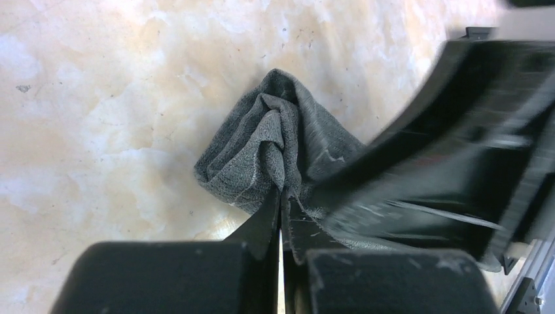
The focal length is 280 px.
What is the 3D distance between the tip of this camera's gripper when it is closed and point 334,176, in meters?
0.029

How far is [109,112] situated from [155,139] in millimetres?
25

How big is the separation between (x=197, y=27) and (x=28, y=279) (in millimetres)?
149

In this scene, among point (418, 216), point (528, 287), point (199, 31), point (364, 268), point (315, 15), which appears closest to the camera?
point (364, 268)

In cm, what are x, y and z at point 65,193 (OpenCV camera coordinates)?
(-9.8, 1.7, 12.7)

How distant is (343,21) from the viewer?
239 millimetres

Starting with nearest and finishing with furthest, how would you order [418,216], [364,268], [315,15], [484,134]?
[364,268]
[484,134]
[418,216]
[315,15]

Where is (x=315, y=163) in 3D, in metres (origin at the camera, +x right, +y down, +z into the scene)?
(0.018, 0.003, 0.152)

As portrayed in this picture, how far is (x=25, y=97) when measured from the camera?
0.121 metres

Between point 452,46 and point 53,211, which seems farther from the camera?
point 452,46

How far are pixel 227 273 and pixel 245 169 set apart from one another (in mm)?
110

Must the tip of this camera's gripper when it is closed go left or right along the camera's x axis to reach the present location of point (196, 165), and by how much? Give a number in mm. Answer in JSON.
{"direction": "left", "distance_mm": 47}

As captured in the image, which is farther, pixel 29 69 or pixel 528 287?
pixel 528 287

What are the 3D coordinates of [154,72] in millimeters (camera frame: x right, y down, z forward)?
(-69, -45, 151)

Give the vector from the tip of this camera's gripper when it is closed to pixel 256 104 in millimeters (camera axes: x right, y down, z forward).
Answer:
(-15, -50, 17)

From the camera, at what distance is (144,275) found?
0.031 metres

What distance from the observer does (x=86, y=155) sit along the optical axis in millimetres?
132

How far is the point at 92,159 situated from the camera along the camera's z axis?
13.4 cm

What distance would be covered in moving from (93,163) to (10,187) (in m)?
0.031

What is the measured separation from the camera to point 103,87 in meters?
0.137

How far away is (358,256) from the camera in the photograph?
0.033m

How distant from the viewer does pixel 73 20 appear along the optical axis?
0.132 m

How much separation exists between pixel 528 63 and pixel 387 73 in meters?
0.167

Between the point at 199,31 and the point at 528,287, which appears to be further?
the point at 528,287

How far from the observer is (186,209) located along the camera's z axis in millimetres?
158

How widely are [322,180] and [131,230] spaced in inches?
4.01

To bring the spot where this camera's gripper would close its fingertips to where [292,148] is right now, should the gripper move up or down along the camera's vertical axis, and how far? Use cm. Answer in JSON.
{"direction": "up", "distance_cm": 2.4}
